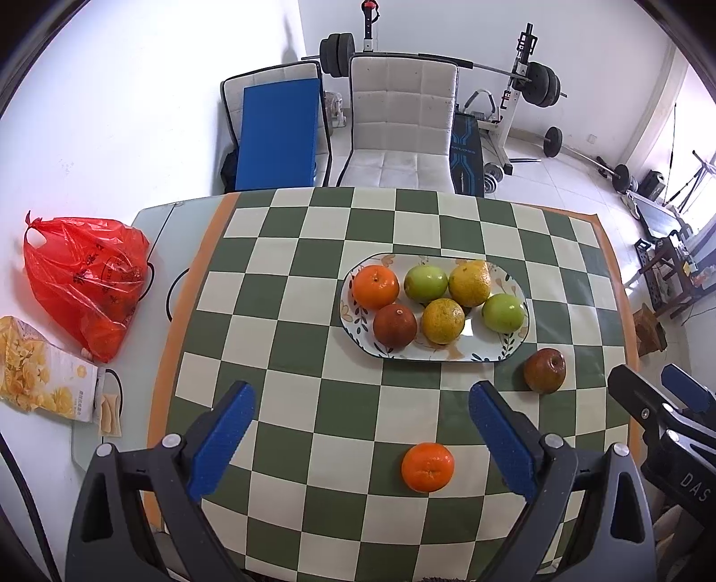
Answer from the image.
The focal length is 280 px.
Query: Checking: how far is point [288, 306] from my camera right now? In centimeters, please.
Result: approx. 40 cm
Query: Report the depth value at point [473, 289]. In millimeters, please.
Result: approx. 332 mm
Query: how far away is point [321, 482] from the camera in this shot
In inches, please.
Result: approx. 12 in
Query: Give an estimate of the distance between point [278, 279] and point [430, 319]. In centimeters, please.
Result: approx. 24 cm
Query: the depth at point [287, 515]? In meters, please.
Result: approx. 0.28 m
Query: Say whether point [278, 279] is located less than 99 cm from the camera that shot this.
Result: yes
